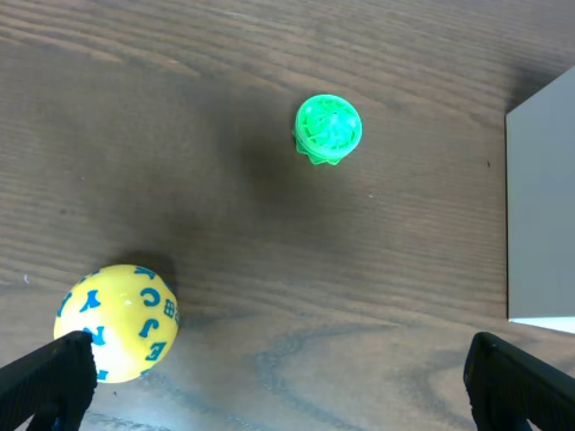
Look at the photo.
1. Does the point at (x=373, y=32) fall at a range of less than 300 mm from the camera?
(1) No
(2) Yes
(1)
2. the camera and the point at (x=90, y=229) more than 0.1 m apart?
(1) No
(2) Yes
(2)
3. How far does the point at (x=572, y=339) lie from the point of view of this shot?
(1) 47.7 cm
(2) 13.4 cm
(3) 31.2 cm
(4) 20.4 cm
(3)
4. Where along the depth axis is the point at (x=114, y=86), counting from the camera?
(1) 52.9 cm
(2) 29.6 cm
(2)
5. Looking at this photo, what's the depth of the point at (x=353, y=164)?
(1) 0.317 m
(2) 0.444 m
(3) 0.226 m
(1)
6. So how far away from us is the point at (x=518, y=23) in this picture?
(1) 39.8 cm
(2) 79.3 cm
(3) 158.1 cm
(1)
